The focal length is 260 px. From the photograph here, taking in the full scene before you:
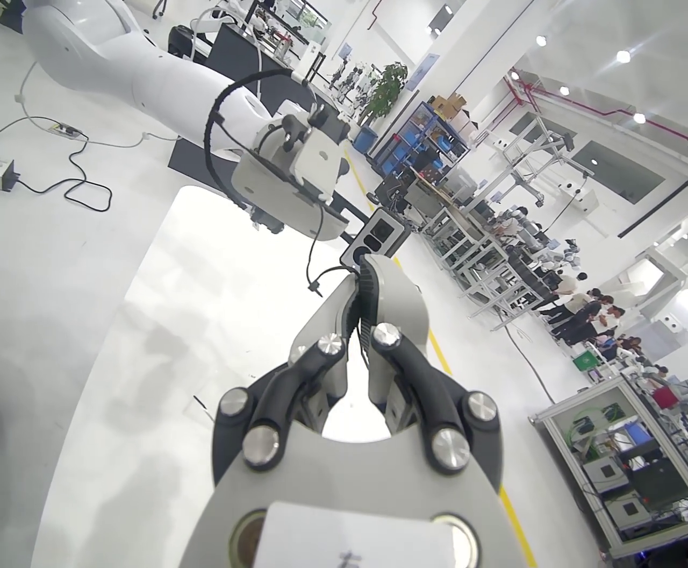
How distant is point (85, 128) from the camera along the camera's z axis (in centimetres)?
154.6

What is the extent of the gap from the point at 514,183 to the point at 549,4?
2.973m

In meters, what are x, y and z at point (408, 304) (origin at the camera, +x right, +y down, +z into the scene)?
(0.024, 0.013, 0.100)

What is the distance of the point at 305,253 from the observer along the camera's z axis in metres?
0.784

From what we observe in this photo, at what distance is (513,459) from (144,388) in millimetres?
2659

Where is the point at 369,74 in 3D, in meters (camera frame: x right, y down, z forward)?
(0.504, -4.284, 5.489)

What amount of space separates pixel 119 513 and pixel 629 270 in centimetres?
707.1

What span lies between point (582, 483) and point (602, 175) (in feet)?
19.111

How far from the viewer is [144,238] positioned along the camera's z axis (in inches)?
53.11

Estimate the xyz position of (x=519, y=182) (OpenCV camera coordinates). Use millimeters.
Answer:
(3376, -1705, 4895)

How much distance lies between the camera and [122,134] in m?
1.717

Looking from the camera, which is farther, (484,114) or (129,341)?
(484,114)

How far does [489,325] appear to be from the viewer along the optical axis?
12.629ft

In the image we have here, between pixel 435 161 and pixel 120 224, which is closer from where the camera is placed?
pixel 120 224

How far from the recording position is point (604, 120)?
4654 mm

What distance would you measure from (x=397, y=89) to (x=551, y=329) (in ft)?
19.065

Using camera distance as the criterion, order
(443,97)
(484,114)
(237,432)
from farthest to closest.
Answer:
(484,114), (443,97), (237,432)

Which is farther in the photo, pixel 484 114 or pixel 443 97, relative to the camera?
pixel 484 114

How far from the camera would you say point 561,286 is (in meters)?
3.994

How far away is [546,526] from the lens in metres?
1.614

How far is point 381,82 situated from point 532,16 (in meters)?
2.718

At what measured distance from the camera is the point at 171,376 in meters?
0.347

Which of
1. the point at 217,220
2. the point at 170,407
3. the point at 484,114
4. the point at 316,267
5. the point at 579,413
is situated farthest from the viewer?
the point at 484,114
